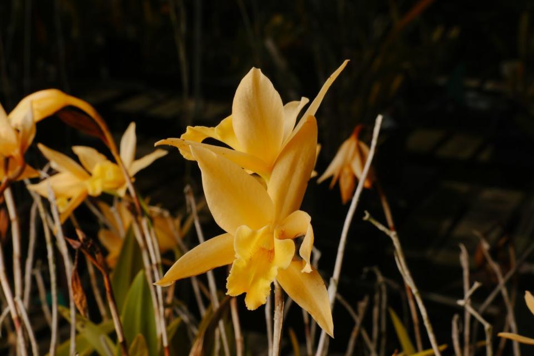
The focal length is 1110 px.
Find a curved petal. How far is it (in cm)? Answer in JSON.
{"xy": [220, 151], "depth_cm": 50.6}
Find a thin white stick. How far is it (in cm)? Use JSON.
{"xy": [15, 241], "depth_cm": 60.8}
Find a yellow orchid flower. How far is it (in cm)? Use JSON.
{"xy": [260, 228], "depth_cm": 50.8}
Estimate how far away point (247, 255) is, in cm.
49.7
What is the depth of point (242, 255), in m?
0.494
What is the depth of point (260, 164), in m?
0.523
